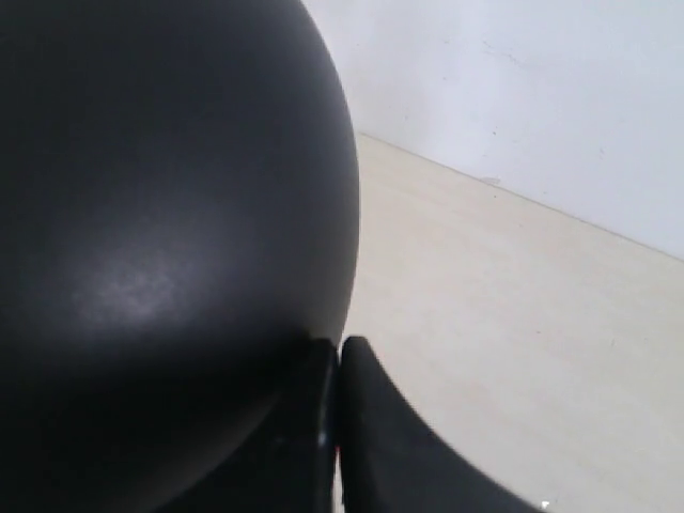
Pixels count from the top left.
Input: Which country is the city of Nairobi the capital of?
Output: Nairobi is the capital of Kenya.
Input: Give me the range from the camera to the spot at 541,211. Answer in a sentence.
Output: Along the camera's viewing axis, the spot at 541,211 is 22.8 inches out.
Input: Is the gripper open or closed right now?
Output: It looks closed or very nearly so, with its finger tips together.
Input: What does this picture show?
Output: It shows a close view of a big, smooth, black rounded object on the left, with dark gripper fingers at the bottom and a pale surface behind.
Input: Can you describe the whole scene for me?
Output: A smooth, dark, curved object fills much of the left side, with a soft sheen on it. Dark gripper fingers point up from the bottom edge. Behind them is a light beige surface that meets a whitish wall at the upper right.
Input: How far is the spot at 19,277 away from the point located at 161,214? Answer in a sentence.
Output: The direct distance between the spot at 19,277 and the point located at 161,214 works out to 0.8 inches.
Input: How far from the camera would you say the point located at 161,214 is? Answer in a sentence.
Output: In camera coordinates, the point located at 161,214 has a depth of 3.3 inches.
